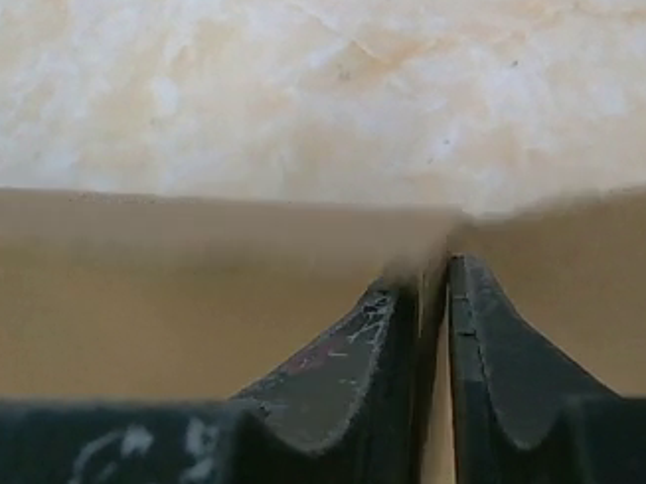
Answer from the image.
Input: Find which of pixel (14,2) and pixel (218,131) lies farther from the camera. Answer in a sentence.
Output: Pixel (14,2) is the more distant one.
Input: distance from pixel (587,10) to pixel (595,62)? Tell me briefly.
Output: Straight line: 3.1 centimeters.
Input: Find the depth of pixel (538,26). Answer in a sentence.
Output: Pixel (538,26) sits about 37.7 centimeters away.
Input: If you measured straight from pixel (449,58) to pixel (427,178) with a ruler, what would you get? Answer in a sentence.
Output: I'd say 6.7 centimeters.
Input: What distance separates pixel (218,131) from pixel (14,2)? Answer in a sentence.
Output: The distance is about 15.9 centimeters.
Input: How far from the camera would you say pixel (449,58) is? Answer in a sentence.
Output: I'd say 38.3 centimeters.
